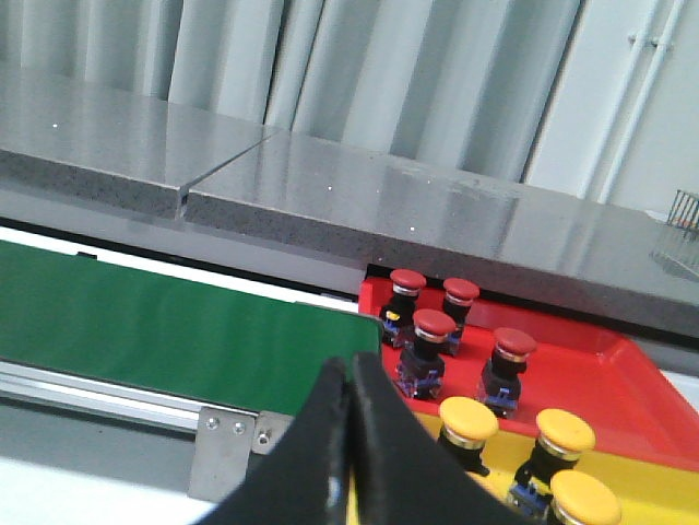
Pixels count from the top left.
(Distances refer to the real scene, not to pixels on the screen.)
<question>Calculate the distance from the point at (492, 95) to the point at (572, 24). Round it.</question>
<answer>around 21 cm</answer>
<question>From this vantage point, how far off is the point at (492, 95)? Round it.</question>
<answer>around 120 cm</answer>
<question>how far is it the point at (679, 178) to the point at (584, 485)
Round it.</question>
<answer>around 112 cm</answer>
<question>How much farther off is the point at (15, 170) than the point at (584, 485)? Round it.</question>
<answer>around 30 cm</answer>
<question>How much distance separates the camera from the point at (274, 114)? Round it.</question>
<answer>around 122 cm</answer>
